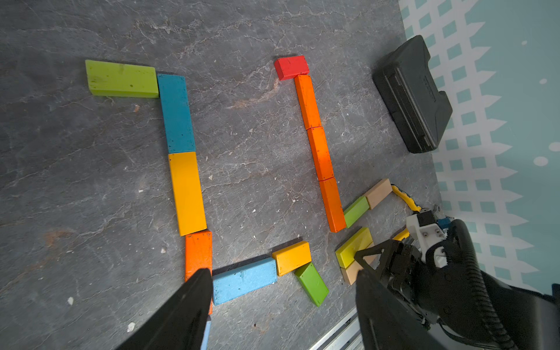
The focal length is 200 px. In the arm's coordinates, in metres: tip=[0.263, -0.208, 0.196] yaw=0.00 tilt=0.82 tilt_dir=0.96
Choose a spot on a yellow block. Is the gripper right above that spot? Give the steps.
Yellow block: at (189, 206)
Spot straight below the gripper: (210, 236)
Gap right in the image ≈ -0.026 m
Gap up in the image ≈ 0.034 m
Image right, in the arm's axes = (cos(yaw), sin(yaw)) = (cos(0.00), sin(0.00)) = (1.000, 0.000)
Image up, in the arm's axes = (-sin(yaw), cos(yaw)) = (0.000, 1.000)
Move = gap right × image right + gap up × image up = -0.026 × (1.000, 0.000) + 0.034 × (0.000, 1.000) = (-0.026, 0.034) m
Goal = tip + move = (0.263, -0.208) + (-0.026, 0.034) = (0.237, -0.174) m
Distance to move = √((-0.026)² + 0.034²) = 0.043 m
Lined up (within 0.02 m)? 0.043 ≥ 0.02, so no
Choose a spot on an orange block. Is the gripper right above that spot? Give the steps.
Orange block: at (316, 133)
Spot straight below the gripper: (210, 236)
Gap right in the image ≈ 0.170 m
Gap up in the image ≈ 0.153 m
Image right, in the arm's axes = (cos(yaw), sin(yaw)) = (cos(0.00), sin(0.00)) = (1.000, 0.000)
Image up, in the arm's axes = (-sin(yaw), cos(yaw)) = (0.000, 1.000)
Move = gap right × image right + gap up × image up = 0.170 × (1.000, 0.000) + 0.153 × (0.000, 1.000) = (0.170, 0.153) m
Goal = tip + move = (0.263, -0.208) + (0.170, 0.153) = (0.433, -0.055) m
Distance to move = √(0.170² + 0.153²) = 0.229 m
Lined up (within 0.02 m)? 0.229 ≥ 0.02, so no
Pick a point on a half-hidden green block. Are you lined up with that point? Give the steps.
Half-hidden green block: at (113, 79)
Spot straight below the gripper: (210, 236)
Gap right in the image ≈ -0.108 m
Gap up in the image ≈ 0.158 m
Image right, in the arm's axes = (cos(yaw), sin(yaw)) = (cos(0.00), sin(0.00)) = (1.000, 0.000)
Image up, in the arm's axes = (-sin(yaw), cos(yaw)) = (0.000, 1.000)
Move = gap right × image right + gap up × image up = -0.108 × (1.000, 0.000) + 0.158 × (0.000, 1.000) = (-0.108, 0.158) m
Goal = tip + move = (0.263, -0.208) + (-0.108, 0.158) = (0.155, -0.050) m
Distance to move = √((-0.108)² + 0.158²) = 0.191 m
Lined up (within 0.02 m)? 0.191 ≥ 0.02, so no
